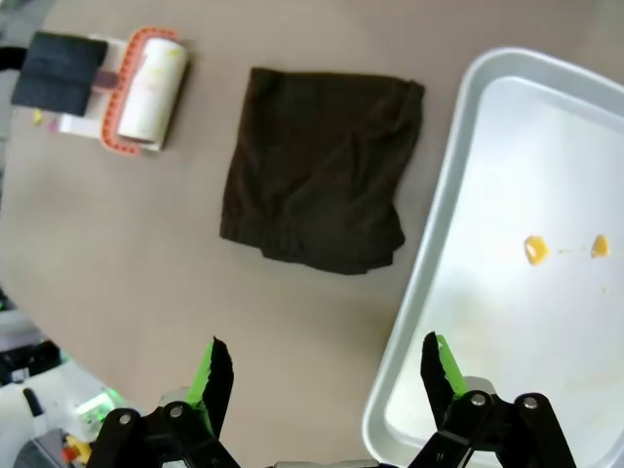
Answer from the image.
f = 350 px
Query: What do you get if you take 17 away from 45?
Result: Taking 17 away from 45 leaves 28.
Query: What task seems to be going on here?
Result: Possibly folding a cloth or wiping up spills.
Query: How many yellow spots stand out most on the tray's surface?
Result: Two.
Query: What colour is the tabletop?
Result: The tabletop is a beige or tan colour.
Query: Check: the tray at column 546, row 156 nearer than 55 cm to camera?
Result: yes
